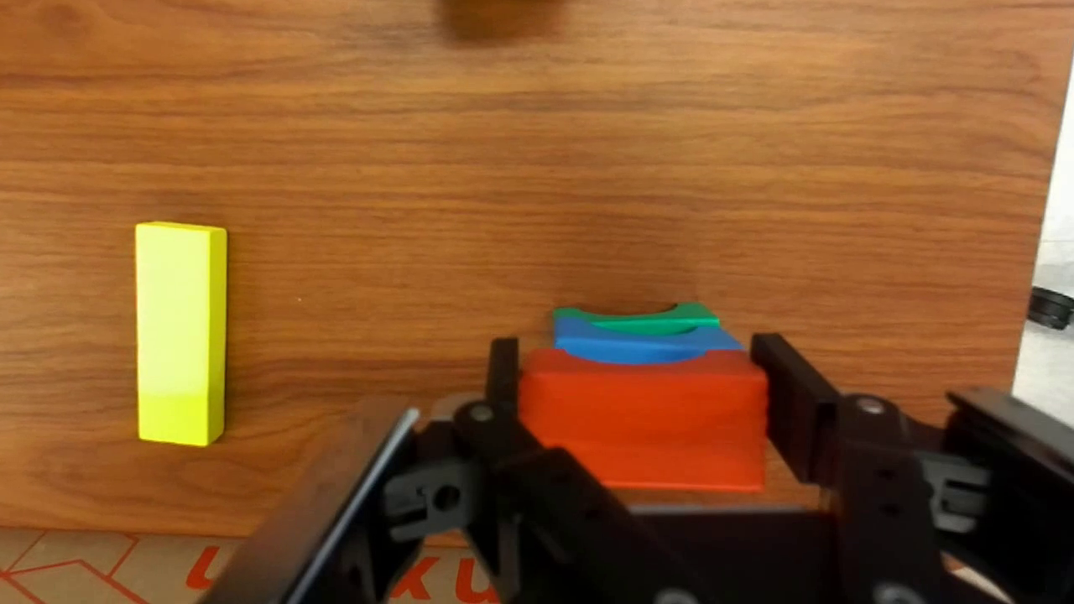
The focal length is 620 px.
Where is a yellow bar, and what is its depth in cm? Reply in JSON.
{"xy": [180, 250], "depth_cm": 24.1}
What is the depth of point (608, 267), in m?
0.256
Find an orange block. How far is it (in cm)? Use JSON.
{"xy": [658, 424], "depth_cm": 15.4}
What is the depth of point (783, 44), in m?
0.236
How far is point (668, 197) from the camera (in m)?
0.250
